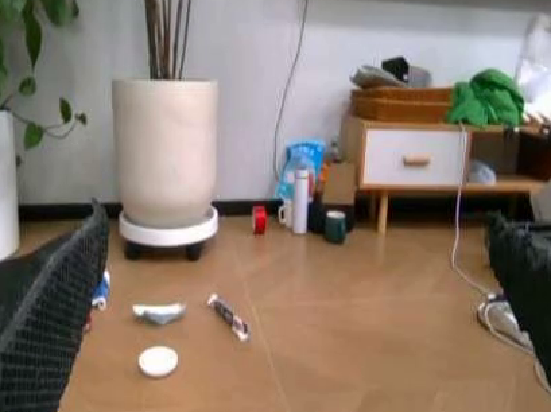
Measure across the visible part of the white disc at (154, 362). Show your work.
Physical size ~ 9.2 cm
Edge pixels: (139, 362), (177, 362)
Size in the image = 177 - 139 = 38 px
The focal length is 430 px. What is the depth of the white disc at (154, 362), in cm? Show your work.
Depth = focal length * physical size / size in the image = 430 * 9.2 / 38 = 104.1 cm
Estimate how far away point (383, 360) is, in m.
1.123
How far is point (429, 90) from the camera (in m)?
1.903
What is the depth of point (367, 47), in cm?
212.5
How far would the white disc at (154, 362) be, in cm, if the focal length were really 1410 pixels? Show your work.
Depth = focal length * physical size / size in the image = 1410 * 9.2 / 38 = 341.4 cm
